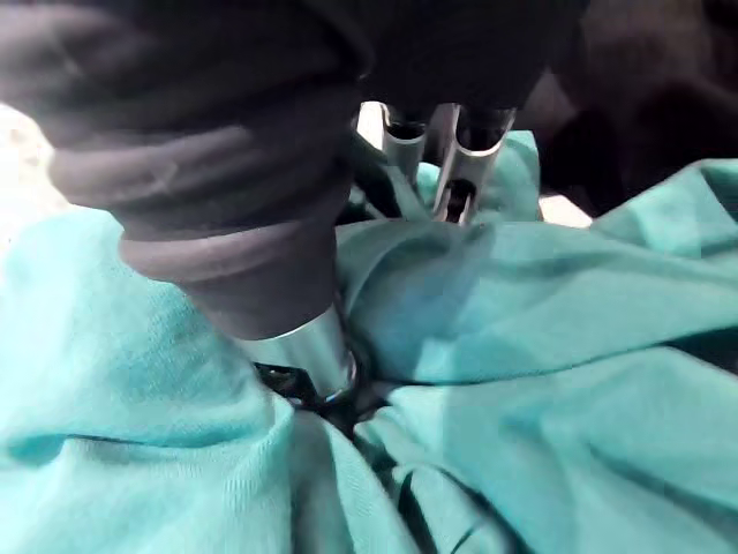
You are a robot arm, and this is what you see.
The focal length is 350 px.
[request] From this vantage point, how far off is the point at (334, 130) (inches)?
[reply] Approx. 2.0 in
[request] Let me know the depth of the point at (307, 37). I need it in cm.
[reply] Approx. 4.2 cm
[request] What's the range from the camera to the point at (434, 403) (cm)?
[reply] Approx. 8.6 cm
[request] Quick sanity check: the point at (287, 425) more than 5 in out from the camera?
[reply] No
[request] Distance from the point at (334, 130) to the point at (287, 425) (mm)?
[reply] Approx. 64 mm
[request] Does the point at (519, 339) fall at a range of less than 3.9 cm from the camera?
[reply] No
